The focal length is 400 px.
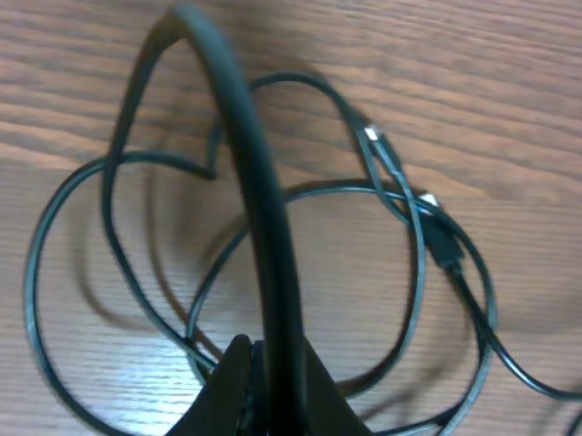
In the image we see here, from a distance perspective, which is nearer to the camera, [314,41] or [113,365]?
[113,365]

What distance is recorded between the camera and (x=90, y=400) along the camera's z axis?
0.19m

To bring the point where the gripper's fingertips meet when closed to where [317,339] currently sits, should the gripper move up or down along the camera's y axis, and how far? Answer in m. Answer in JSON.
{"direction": "down", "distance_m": 0.031}

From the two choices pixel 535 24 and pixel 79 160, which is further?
pixel 535 24

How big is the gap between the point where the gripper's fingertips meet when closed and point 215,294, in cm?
11.4

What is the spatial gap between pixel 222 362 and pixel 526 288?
0.714 feet

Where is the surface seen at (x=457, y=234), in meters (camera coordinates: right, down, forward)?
(0.094, 0.009, 0.226)

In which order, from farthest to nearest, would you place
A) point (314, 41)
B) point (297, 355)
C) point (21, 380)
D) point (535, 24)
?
1. point (535, 24)
2. point (314, 41)
3. point (21, 380)
4. point (297, 355)

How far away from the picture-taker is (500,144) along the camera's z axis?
0.24 metres

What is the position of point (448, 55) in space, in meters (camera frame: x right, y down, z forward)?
(0.092, -0.095, 0.234)

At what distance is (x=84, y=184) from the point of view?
19.6 cm

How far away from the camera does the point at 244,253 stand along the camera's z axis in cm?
20.8

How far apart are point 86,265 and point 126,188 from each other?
4.4 cm

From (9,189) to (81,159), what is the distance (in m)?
0.04

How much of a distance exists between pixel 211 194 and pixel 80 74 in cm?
9.2

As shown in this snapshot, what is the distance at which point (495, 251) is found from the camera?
232mm

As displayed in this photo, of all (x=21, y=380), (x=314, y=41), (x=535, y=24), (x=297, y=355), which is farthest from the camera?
(x=535, y=24)

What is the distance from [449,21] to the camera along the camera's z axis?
236 millimetres

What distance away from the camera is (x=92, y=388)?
19.1 cm

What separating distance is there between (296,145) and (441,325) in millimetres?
129

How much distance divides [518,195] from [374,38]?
124 mm

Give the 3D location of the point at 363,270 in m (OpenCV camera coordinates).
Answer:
(0.039, 0.029, 0.218)

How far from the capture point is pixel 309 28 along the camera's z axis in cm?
22.1

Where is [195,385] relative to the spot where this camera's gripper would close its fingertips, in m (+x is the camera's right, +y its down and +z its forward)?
(-0.043, 0.052, 0.104)

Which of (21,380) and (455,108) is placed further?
(455,108)

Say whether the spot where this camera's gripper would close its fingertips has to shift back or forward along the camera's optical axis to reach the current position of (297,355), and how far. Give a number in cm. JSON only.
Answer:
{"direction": "back", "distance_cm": 2.7}

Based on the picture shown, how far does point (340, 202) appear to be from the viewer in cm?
21.8
